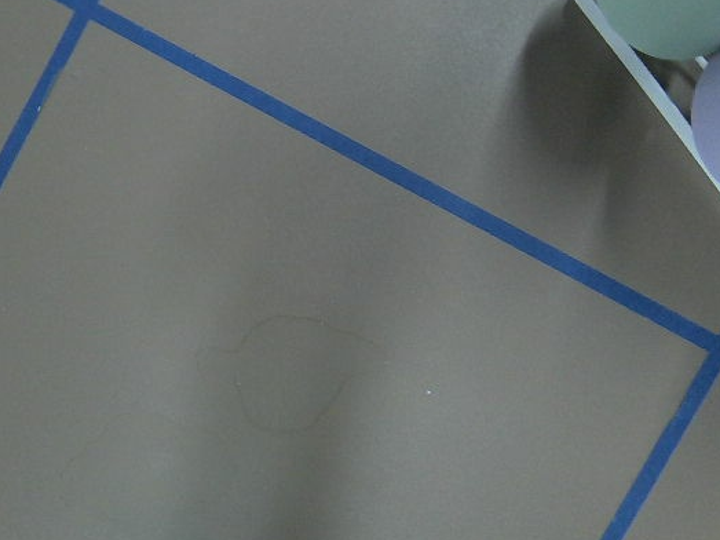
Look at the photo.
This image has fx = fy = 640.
The point at (211, 101) has a depth from the camera of 35.2 centimetres.
Along the camera's viewing axis, the point at (174, 229) is 35.3 centimetres out.
The point at (482, 68) is at a depth of 34.8 centimetres.
Relative to the camera, the point at (622, 482) sits at a depth of 34.8 centimetres.
Taking depth into account, the point at (687, 509) and the point at (62, 43) are 42.9 centimetres apart.
Straight-line distance, the point at (482, 68) to the point at (174, 229): 19.2 centimetres.
